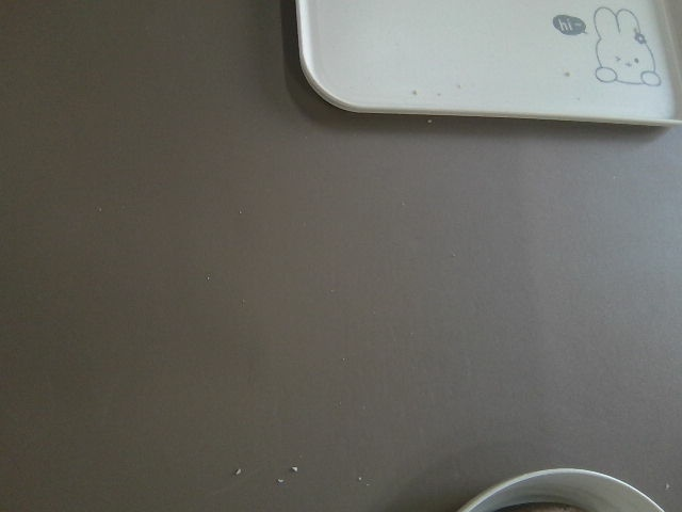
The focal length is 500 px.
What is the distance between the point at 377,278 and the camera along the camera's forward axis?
0.925 ft

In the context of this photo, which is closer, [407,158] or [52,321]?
[52,321]

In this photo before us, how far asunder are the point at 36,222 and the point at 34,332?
0.176 feet

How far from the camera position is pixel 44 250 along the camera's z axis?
242 mm

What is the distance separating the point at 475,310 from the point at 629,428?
12.3cm

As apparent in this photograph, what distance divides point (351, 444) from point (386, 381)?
0.04m

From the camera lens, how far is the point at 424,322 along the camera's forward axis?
0.932ft

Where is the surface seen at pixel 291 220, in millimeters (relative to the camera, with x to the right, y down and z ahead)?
(-28, -22, 276)

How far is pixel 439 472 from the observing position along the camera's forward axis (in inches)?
10.62

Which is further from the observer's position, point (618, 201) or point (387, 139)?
point (618, 201)

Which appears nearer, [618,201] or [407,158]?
[407,158]

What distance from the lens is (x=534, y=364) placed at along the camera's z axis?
0.30m

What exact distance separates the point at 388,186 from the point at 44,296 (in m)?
0.19

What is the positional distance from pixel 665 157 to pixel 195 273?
1.094ft

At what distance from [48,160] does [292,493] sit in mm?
208

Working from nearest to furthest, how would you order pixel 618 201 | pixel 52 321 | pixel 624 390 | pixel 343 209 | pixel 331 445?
1. pixel 52 321
2. pixel 331 445
3. pixel 343 209
4. pixel 624 390
5. pixel 618 201

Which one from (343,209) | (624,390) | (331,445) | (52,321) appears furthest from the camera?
(624,390)

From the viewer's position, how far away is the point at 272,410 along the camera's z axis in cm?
25.4

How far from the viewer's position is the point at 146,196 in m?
0.26

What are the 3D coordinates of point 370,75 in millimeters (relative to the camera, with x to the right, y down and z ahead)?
(18, -113, 304)

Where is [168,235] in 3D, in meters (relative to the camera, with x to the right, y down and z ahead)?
(-0.090, -0.012, 0.258)

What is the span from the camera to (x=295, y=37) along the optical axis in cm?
29.8

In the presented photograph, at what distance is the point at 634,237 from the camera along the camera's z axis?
1.096 ft
